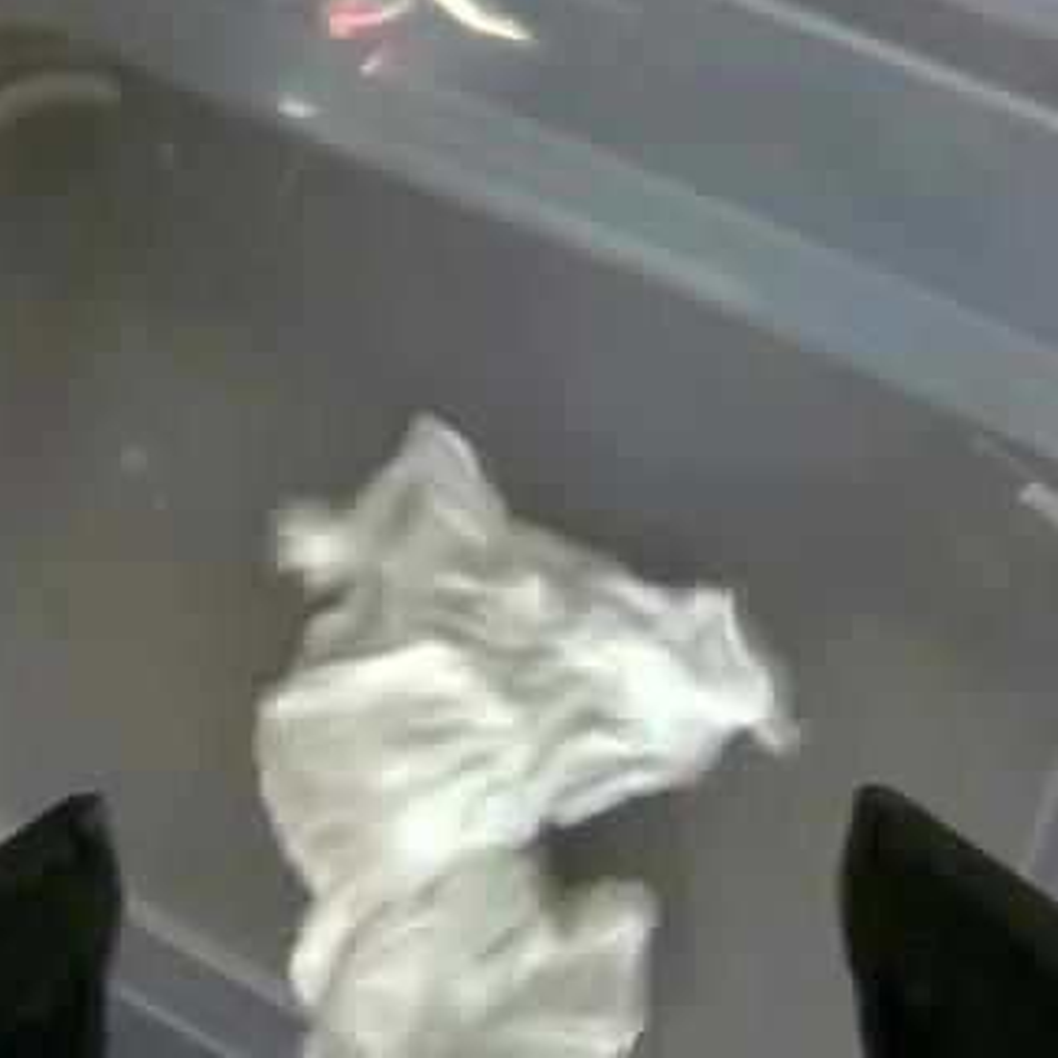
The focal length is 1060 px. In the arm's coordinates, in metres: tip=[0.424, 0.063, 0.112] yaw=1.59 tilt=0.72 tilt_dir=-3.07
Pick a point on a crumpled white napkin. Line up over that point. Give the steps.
Crumpled white napkin: at (504, 713)
Spot straight below the gripper: (506, 805)
Gap right in the image ≈ -0.001 m
Gap up in the image ≈ 0.016 m
Image right, in the arm's axes = (cos(yaw), sin(yaw)) = (cos(1.59), sin(1.59)) = (-0.019, 1.000)
Image up, in the arm's axes = (-sin(yaw), cos(yaw)) = (-1.000, -0.019)
Move = gap right × image right + gap up × image up = -0.001 × (-0.019, 1.000) + 0.016 × (-1.000, -0.019) = (-0.016, -0.001) m
Target = tip + move = (0.424, 0.063) + (-0.016, -0.001) = (0.408, 0.062) m
Distance to move = √((-0.016)² + (-0.001)²) = 0.016 m
Already lined up (within 0.02 m)? 0.016 < 0.02, so yes
